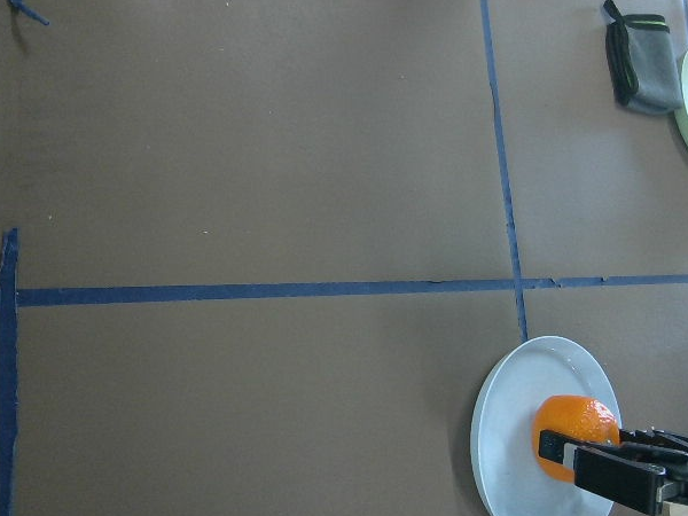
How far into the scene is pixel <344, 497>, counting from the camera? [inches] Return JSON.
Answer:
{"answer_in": 14.9}
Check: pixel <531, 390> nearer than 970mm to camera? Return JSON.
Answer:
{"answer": true}
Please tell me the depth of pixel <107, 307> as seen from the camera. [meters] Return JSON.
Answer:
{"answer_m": 0.323}
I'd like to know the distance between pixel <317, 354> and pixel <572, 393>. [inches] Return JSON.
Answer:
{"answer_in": 10.8}
